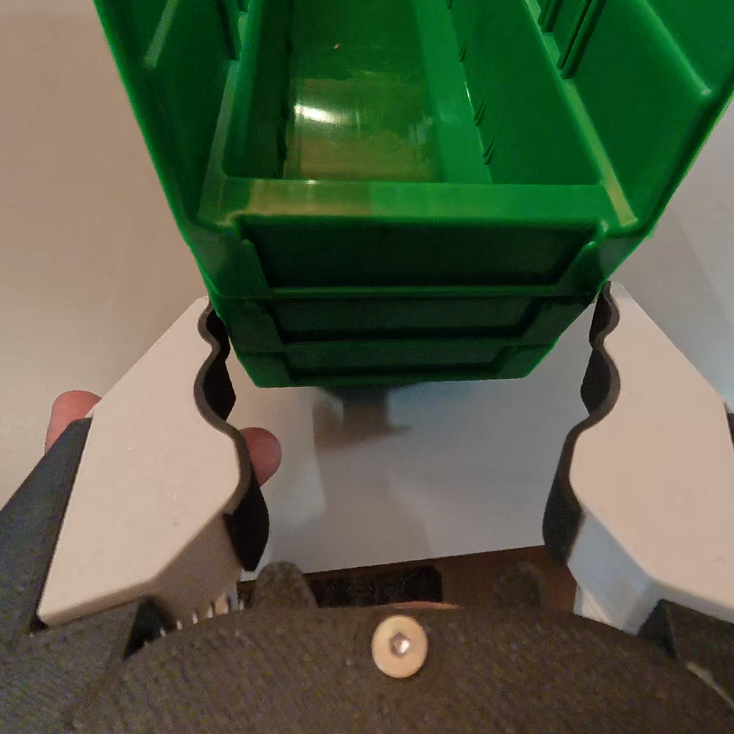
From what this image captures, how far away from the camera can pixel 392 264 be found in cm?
10.3

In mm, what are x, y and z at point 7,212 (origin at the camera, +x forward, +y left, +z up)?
(227, 163, 73)

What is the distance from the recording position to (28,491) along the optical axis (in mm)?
78

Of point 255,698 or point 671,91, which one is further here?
point 671,91

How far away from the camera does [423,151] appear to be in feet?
0.597

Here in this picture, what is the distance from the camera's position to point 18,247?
8.58 inches

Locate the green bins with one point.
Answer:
(393, 44)

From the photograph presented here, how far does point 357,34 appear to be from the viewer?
0.210 m

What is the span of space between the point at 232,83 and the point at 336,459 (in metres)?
0.126

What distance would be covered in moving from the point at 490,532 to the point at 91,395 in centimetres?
14.4

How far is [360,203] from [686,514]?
0.251 feet

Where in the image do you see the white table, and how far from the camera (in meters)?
[3,134], 0.248 meters

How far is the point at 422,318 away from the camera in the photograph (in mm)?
124

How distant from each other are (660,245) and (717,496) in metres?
0.209

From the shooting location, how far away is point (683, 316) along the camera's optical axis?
0.687ft

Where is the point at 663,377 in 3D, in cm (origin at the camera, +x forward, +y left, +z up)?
(8.9, -6.1, -0.2)

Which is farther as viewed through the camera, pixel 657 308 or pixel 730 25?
pixel 657 308

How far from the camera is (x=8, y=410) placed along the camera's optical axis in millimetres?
187

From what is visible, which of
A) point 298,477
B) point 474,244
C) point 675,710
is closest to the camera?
point 675,710
